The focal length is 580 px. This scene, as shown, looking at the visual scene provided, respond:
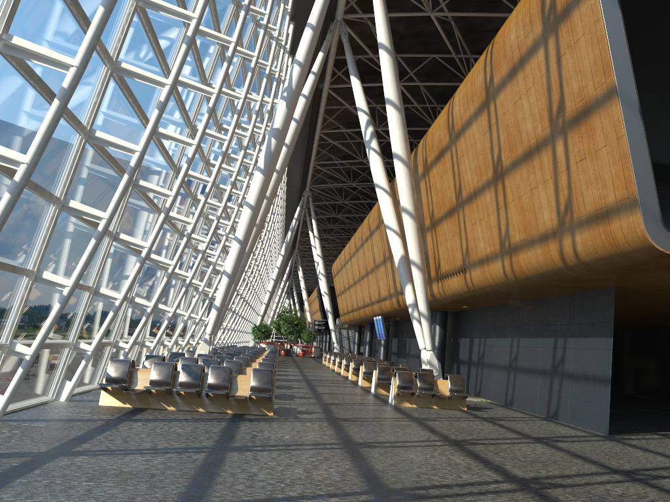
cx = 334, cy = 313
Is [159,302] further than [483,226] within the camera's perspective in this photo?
Yes

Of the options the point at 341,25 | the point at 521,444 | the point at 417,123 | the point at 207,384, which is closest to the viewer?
the point at 521,444

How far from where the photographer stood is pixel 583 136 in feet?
29.8

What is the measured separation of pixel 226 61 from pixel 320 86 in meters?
19.4

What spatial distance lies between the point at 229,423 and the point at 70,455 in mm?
3407

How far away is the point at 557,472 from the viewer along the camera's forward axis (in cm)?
752

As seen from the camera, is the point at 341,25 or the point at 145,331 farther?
the point at 341,25

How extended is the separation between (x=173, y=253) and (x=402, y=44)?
20.1 meters

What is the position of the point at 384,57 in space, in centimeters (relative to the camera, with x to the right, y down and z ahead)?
(151, -782, 1761)

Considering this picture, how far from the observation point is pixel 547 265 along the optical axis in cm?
1110

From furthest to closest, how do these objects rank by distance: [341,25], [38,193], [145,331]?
[341,25] → [145,331] → [38,193]

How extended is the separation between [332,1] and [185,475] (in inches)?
828

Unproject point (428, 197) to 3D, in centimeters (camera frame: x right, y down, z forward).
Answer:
(288, -360, 1782)

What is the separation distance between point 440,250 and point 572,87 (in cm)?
861

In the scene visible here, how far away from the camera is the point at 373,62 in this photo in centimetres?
3194

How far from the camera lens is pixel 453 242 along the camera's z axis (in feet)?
53.2

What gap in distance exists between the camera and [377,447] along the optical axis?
27.5ft

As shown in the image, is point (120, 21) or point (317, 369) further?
point (317, 369)

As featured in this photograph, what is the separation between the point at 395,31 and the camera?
94.4 feet

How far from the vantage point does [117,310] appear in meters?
11.1

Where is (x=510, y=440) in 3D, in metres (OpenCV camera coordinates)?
(3.06, 2.21, 10.06)

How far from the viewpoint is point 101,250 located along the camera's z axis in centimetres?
1098

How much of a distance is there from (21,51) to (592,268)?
29.1ft
